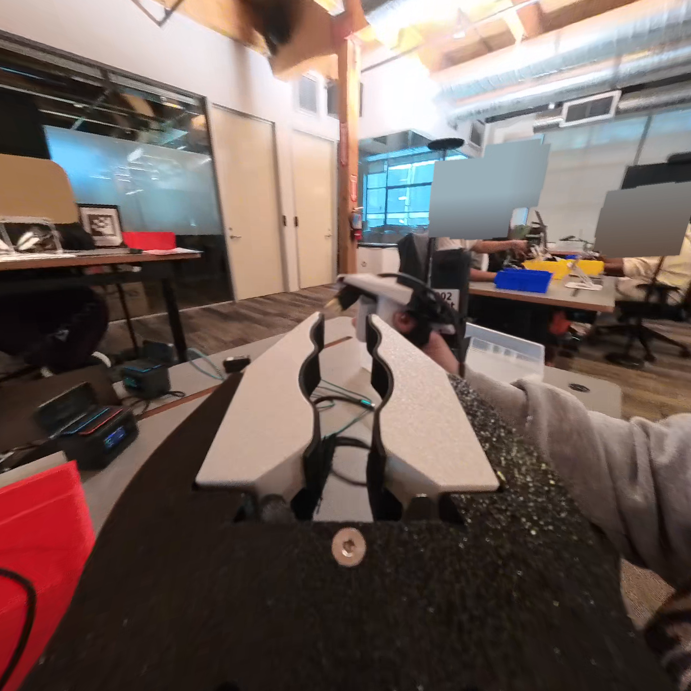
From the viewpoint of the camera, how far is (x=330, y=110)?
4.64m

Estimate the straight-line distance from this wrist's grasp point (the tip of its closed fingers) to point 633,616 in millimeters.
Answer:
857

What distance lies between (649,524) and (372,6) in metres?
3.48

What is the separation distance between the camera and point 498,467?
0.07 metres

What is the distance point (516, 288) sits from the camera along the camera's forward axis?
5.640 ft

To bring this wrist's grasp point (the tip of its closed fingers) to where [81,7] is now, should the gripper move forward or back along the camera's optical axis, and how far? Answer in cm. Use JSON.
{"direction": "forward", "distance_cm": 235.7}

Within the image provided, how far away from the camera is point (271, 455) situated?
0.07 metres

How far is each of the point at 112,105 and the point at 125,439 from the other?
13.298ft

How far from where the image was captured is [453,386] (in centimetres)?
9.0

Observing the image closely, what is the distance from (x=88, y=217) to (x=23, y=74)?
171.0 cm

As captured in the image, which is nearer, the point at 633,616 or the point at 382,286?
the point at 382,286

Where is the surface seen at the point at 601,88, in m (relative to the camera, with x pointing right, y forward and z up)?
(3.343, 3.785, 3.357)

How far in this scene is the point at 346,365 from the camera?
0.66 metres

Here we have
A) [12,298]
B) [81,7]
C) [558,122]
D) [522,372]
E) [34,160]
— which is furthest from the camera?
[558,122]

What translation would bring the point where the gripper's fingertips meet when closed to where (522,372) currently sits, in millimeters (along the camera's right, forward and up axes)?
(327, 385, -65)

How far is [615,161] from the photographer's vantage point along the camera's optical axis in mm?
4701

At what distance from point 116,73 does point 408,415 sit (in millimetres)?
4423

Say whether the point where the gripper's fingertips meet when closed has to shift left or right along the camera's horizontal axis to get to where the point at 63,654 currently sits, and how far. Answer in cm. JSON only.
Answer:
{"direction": "left", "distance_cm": 4.0}

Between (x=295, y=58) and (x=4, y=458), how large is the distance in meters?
4.86

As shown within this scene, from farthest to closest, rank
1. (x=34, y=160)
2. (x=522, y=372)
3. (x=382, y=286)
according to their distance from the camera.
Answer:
(x=34, y=160) → (x=522, y=372) → (x=382, y=286)

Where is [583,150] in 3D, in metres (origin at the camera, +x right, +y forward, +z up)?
(4.011, 4.892, 3.295)

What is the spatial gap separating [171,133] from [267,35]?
5.412ft

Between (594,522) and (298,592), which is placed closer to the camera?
(298,592)

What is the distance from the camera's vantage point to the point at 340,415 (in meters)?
0.48

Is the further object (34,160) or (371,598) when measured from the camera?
(34,160)

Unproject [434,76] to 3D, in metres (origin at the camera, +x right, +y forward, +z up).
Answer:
(1.273, 4.126, 3.828)

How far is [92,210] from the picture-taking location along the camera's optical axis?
2.05 meters
